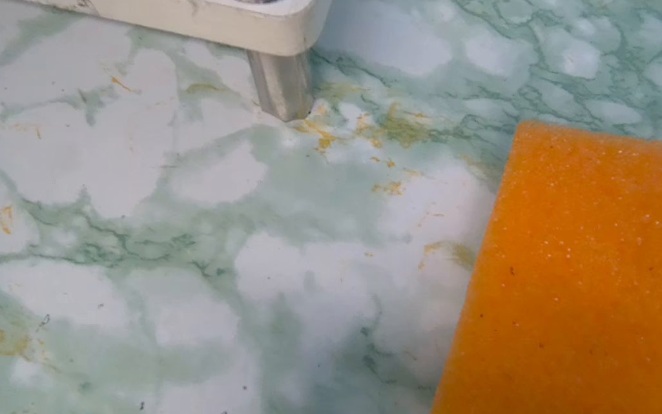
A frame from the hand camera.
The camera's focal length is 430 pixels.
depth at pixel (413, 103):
19.9 cm
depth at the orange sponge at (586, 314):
13.3 cm
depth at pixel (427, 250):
17.2 cm
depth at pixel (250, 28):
13.9 cm
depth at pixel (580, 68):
20.4 cm
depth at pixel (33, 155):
19.5 cm
